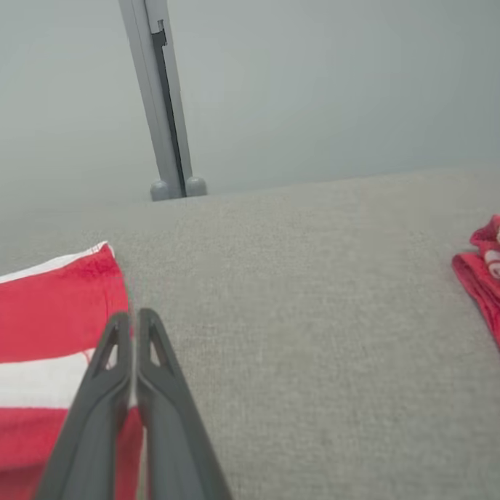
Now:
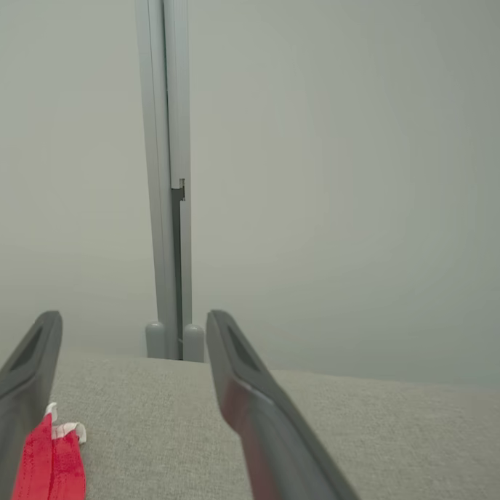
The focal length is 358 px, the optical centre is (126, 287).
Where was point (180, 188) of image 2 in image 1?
[160, 31]
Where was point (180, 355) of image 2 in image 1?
hidden
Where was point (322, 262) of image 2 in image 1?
[310, 85]
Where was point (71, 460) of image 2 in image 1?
[108, 264]
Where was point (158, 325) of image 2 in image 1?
[162, 184]
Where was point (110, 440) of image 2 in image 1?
[132, 252]
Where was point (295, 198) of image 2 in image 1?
[278, 18]
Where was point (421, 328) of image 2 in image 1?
[410, 136]
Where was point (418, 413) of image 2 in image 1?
[381, 190]
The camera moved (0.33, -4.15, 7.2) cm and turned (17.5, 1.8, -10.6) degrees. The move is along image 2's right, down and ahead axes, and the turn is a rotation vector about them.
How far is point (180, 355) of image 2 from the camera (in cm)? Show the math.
Match in image 1: hidden, so can't triangulate
Depth ~ 72.7 cm
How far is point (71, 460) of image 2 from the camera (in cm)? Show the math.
Match in image 1: (108, 264)
Lens distortion: small
With the camera's turn undone = (108, 264) rotated by (-17.5, -1.8, 10.6) degrees = (90, 370)
Parallax in y = 370 - 460 = -90 px
Pixels from centre = 370 - 287 = 83 px
Depth = (focal length * move down - pixels from centre * move ahead) / parallax = (358 * (-4.15) - 83 * 7.2) / (-90) = (-1485.7 - 597.6) / (-90) = -2083.3 / (-90) = 23.1 cm
